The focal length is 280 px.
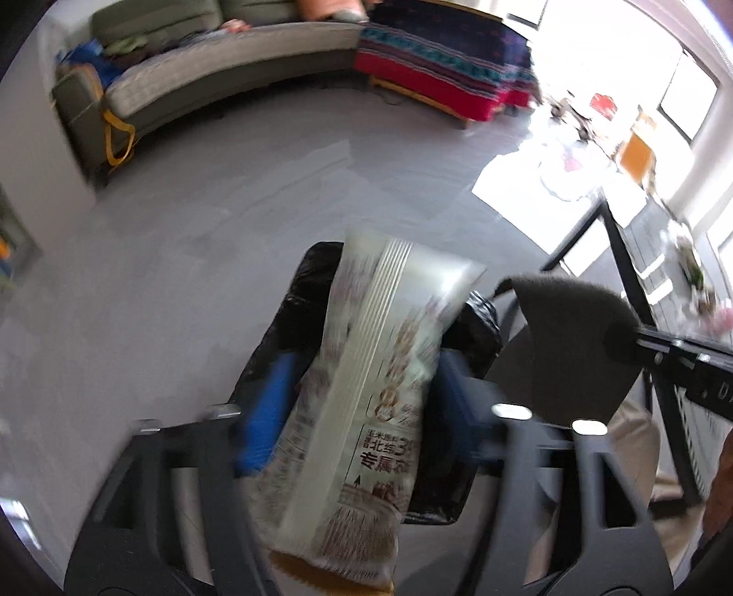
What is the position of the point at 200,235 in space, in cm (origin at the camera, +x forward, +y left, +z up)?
(69.4, 47.8, 16.6)

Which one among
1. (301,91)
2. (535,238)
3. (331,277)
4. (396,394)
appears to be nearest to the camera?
(396,394)

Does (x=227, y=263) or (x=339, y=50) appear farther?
(x=339, y=50)

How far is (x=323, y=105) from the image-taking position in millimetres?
1210

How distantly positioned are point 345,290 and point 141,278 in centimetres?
78.0

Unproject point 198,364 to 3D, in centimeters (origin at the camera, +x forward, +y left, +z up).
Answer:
(51.6, 36.4, -15.1)

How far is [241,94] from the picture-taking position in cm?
124.8

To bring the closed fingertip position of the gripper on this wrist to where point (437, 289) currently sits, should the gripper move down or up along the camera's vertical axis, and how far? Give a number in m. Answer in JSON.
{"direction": "up", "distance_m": 0.036}

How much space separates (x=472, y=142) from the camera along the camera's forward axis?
120.8 cm

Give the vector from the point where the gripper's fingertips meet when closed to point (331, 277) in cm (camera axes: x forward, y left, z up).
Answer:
(29.9, 5.5, 5.9)

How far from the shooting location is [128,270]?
0.598 meters

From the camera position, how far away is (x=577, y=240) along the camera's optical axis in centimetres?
49.3

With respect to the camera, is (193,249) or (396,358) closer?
(396,358)

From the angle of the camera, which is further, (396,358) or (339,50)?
(339,50)

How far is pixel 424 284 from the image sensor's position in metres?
0.108

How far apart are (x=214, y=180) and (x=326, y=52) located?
3.299 feet

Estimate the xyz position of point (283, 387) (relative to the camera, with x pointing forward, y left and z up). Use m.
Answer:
(0.092, 0.030, -0.033)

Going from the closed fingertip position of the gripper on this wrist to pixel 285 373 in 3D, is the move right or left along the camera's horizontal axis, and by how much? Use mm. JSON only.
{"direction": "left", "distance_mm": 30}

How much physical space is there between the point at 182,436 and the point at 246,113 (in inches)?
59.27

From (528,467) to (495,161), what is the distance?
140.4cm

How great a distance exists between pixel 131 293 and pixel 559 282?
86.2 centimetres

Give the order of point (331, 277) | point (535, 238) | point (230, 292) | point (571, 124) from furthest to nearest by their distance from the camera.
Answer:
point (571, 124) → point (535, 238) → point (230, 292) → point (331, 277)

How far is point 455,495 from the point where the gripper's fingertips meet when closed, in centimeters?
27.8

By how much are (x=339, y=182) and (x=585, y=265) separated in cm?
97.9

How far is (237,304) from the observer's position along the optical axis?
604 millimetres

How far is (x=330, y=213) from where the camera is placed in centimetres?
79.2

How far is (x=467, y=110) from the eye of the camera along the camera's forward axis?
45.38 inches
